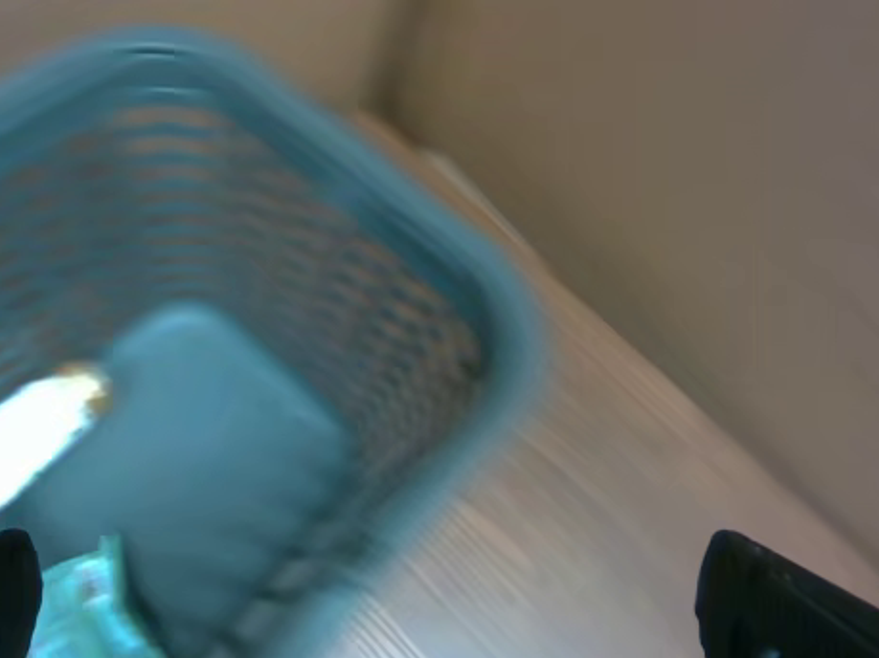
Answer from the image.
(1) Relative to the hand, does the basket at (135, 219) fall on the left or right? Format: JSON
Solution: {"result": "left"}
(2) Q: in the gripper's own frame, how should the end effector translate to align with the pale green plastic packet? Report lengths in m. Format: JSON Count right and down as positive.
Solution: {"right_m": -0.174, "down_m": 0.287}
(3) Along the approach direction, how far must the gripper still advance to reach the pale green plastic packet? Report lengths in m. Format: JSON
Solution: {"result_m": 0.205}
